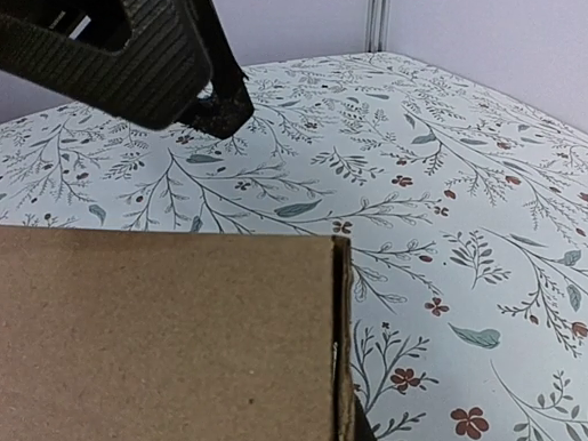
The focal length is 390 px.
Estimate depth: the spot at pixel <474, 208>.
Approximately 26.8 centimetres

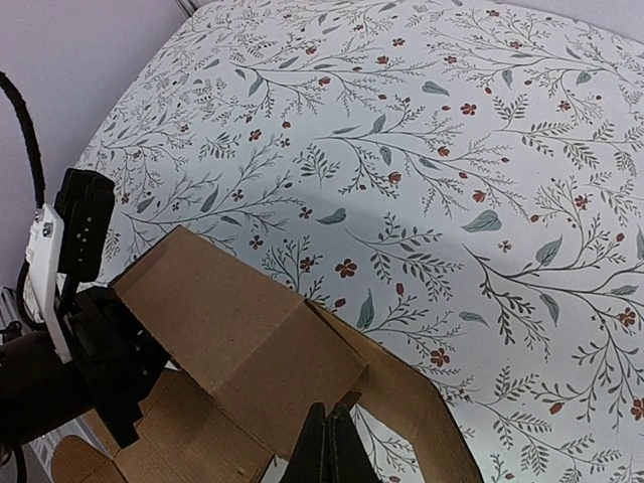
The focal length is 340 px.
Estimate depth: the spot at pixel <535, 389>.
Approximately 20.2 centimetres

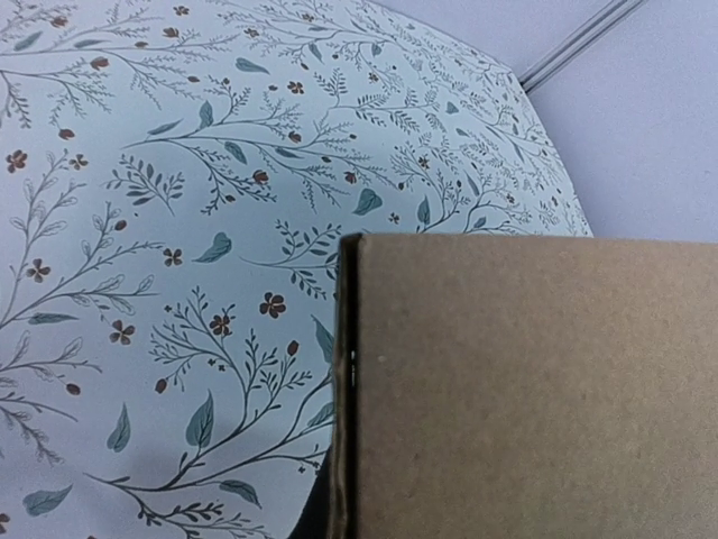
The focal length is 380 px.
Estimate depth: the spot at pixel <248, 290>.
Approximately 22.9 centimetres

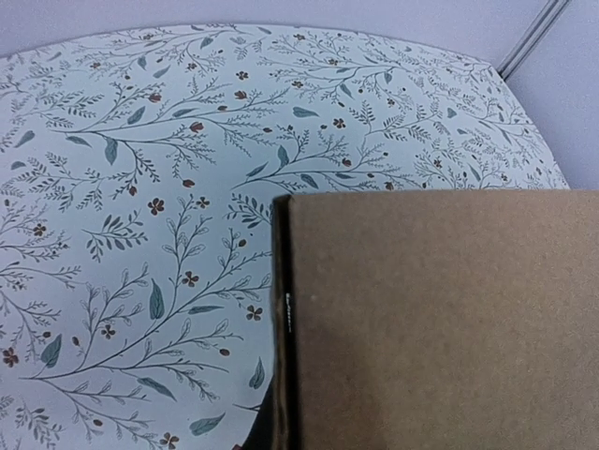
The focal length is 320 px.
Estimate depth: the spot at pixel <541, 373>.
Approximately 4.4 centimetres

